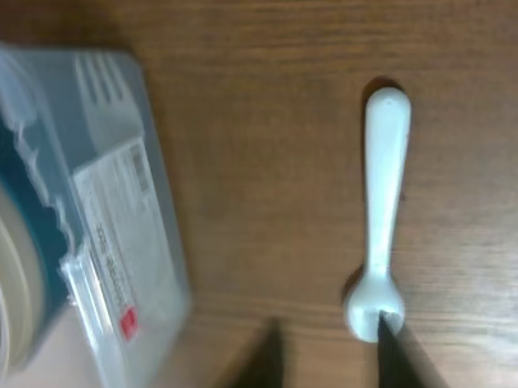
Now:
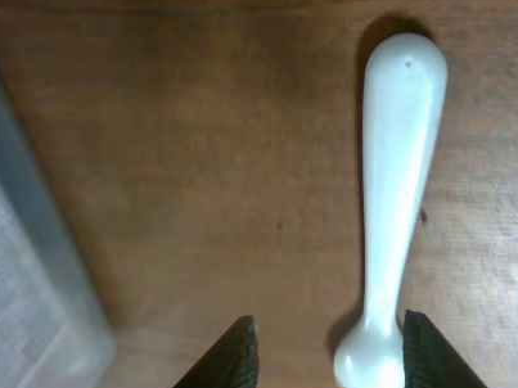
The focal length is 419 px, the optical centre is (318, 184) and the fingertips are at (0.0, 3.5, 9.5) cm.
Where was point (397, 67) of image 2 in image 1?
[383, 105]
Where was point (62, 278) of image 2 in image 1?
[171, 242]
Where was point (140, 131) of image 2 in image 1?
[232, 145]
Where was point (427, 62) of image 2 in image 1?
[399, 102]
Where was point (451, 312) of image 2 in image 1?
[425, 264]
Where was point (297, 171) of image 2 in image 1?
[326, 170]
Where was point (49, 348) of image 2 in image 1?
[158, 293]
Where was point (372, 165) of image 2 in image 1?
[371, 162]
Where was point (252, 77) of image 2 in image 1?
[302, 112]
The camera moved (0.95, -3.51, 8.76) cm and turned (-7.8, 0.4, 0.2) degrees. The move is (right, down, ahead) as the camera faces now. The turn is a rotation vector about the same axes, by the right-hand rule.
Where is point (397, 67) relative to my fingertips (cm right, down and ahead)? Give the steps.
Same point in image 1: (383, 105)
Lens distortion: small
Corrected for the turn = (383, 105) rotated by (7.8, -0.4, -0.2) degrees = (382, 44)
Shift in y = 44 - 67 = -23 px
Pixels from centre = 44 - 184 = -140 px
Depth = (focal length · move down - pixels from centre · move ahead) / shift = (419 · (-3.51) - (-140) · 8.76) / (-23) = (-1470.69 - (-1226.4)) / (-23) = -244.29 / (-23) = 10.6 cm
Right of the camera = (x - centre x) · depth / focal length = (397 - 318) · 10.6 / 419 = 2.0 cm
Down from the camera = (y - centre y) · depth / focal length = (67 - 184) · 10.6 / 419 = -3.0 cm
From the fingertips = (right, down, depth) - fingertips = (2.0, -3.0, 10.6) - (0.0, 3.5, 9.5) = (2.0, -6.5, 1.1) cm
Is that point where the fingertips would close? no
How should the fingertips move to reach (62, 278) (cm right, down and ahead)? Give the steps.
Same point in image 1: (171, 242)
Lens distortion: small
Corrected for the turn = (171, 242) rotated by (7.8, -0.4, -0.2) degrees = (169, 185)
Shift in x = 169 - 62 = 107 px
Pixels from centre = 169 - 318 = -149 px
Depth = (focal length · move right - pixels from centre · move ahead) / shift = (419 · 0.95 - (-149) · 8.76) / 107 = (398.05 - (-1305.24)) / 107 = 1703.29 / 107 = 15.9 cm
Right of the camera = (x - centre x) · depth / focal length = (62 - 318) · 15.9 / 419 = -9.7 cm
Down from the camera = (y - centre y) · depth / focal length = (278 - 184) · 15.9 / 419 = 3.6 cm
From the fingertips = (right, down, depth) - fingertips = (-9.7, 3.6, 15.9) - (0.0, 3.5, 9.5) = (-9.7, 0.1, 6.4) cm
Is that point where the fingertips would close? no
